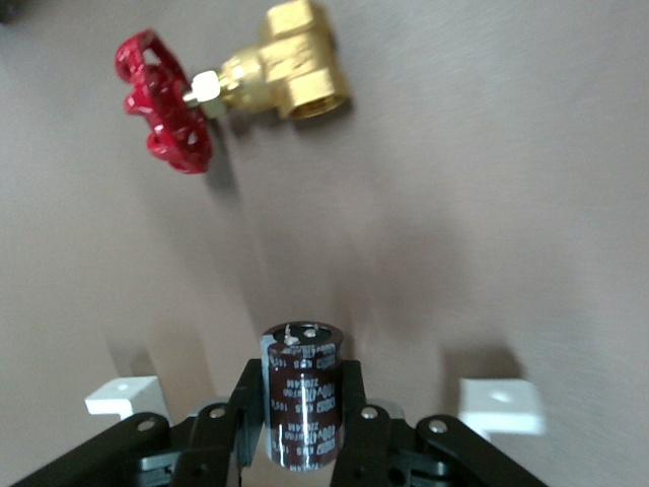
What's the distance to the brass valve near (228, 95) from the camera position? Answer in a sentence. The photo places the brass valve near (228, 95) at a depth of 14.0 cm.
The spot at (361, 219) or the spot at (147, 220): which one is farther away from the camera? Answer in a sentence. Between the spot at (147, 220) and the spot at (361, 219), the one that lies farther from the camera is the spot at (147, 220).
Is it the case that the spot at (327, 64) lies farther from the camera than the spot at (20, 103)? no
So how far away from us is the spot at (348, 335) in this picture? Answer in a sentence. Looking through the camera, the spot at (348, 335) is about 17.2 cm away.
